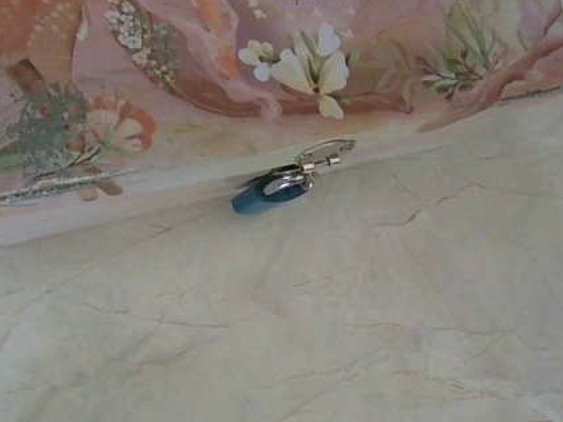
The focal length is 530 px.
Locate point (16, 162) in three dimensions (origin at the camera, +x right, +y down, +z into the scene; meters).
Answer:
(-0.067, -0.012, 0.137)

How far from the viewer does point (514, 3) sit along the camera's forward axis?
20.9 cm

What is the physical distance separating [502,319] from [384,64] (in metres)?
0.173

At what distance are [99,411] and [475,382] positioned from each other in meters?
0.188

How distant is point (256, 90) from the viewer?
0.541 feet

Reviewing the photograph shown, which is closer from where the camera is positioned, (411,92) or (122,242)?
(411,92)

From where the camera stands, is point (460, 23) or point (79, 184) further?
point (460, 23)

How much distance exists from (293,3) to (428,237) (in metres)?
0.149

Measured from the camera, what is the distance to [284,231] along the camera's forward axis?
250mm

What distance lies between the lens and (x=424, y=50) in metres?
0.190

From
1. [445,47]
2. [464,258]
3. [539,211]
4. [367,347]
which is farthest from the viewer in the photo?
[539,211]

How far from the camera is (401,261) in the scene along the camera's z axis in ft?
0.880

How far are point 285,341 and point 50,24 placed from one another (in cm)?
15.7

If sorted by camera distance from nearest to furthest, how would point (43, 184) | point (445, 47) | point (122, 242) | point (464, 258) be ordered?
point (43, 184) < point (445, 47) < point (122, 242) < point (464, 258)

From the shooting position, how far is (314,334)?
0.245 metres

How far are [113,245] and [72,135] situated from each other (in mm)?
88

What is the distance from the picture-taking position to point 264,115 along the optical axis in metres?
0.164

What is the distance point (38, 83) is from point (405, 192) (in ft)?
0.616

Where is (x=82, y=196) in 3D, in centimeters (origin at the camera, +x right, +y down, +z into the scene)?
(-5.3, -0.4, 14.3)

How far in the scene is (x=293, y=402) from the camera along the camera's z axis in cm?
23.6

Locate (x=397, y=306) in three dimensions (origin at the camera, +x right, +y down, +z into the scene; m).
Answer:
(0.059, 0.049, 0.262)

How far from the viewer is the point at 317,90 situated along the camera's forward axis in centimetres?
17.2
